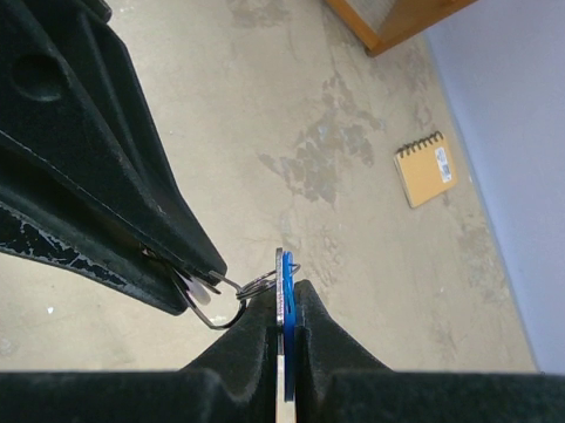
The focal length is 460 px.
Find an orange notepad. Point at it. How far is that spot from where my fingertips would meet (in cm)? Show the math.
Where the fingertips would meet: at (286, 286), depth ≈ 15.0 cm
Orange notepad: at (424, 162), depth ≈ 65.9 cm
Ahead = object depth - fingertip depth = 65.9 - 15.0 = 50.9 cm
Right of the fingertips ≈ 19.4 cm
Down from the fingertips ≈ -12.4 cm
Distance = sqrt(ahead^2 + right^2 + down^2) = sqrt(50.9^2 + 19.4^2 + (-12.4)^2) = 55.9 cm
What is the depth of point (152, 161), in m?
0.138
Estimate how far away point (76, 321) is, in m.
0.430
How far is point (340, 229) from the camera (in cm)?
59.1
